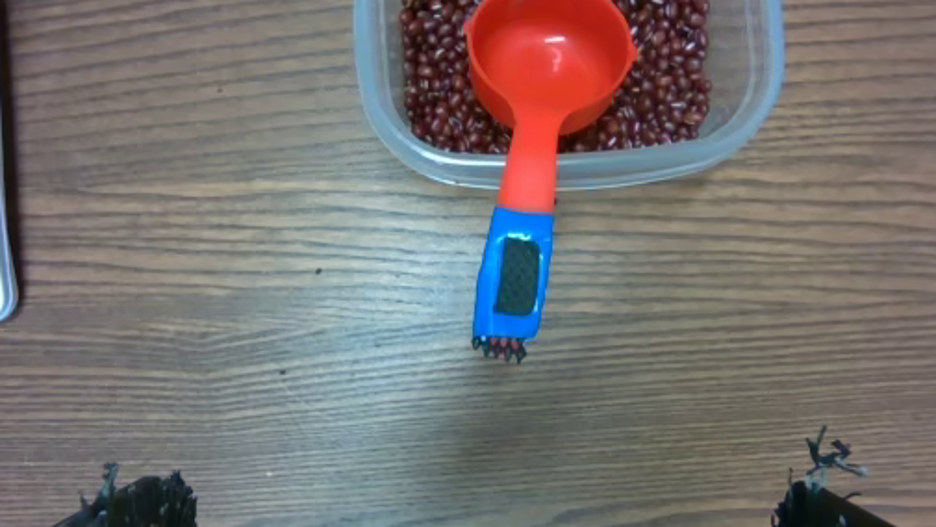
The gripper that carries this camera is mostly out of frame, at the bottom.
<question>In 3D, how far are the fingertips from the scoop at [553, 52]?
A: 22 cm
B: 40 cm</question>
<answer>A</answer>
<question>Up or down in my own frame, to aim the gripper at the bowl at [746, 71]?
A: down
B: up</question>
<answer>B</answer>
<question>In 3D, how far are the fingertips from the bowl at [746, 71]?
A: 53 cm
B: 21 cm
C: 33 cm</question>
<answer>B</answer>
